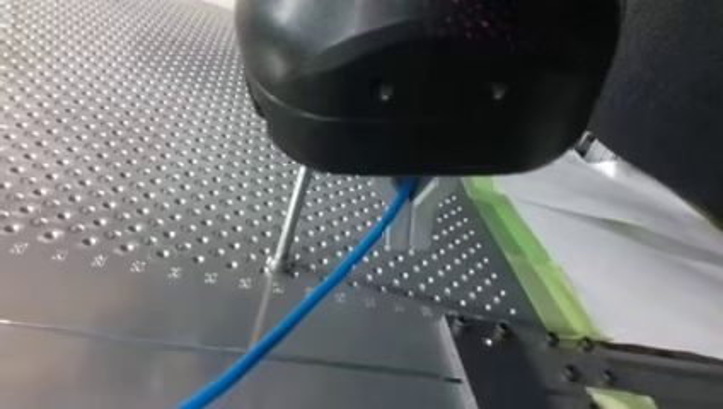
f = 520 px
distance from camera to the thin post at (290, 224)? 319 millimetres
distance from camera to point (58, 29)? 545 millimetres
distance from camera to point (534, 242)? 479 millimetres
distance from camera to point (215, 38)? 688 millimetres
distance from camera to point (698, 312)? 474 millimetres
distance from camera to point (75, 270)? 279 millimetres
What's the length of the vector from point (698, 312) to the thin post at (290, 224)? 391 millimetres
